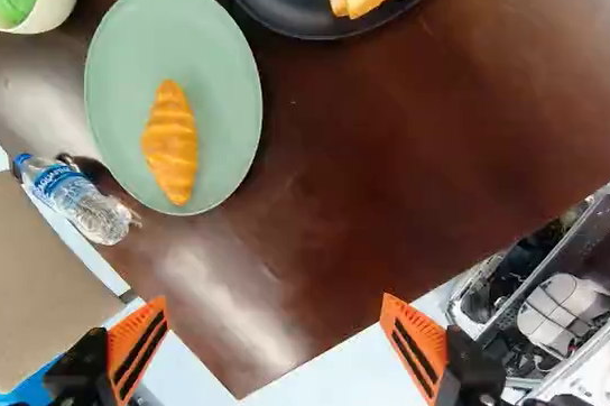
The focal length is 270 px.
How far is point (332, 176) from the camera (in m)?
0.307
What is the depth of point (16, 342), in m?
0.575
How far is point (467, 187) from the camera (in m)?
0.266
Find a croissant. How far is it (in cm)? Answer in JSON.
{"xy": [171, 142], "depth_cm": 31.1}
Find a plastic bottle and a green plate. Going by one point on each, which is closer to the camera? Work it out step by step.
Plastic bottle: pixel (74, 195), depth ~ 38.2 cm
Green plate: pixel (228, 85), depth ~ 30.6 cm
Compare the depths: 30.6 < 38.2
Closer to the camera: green plate
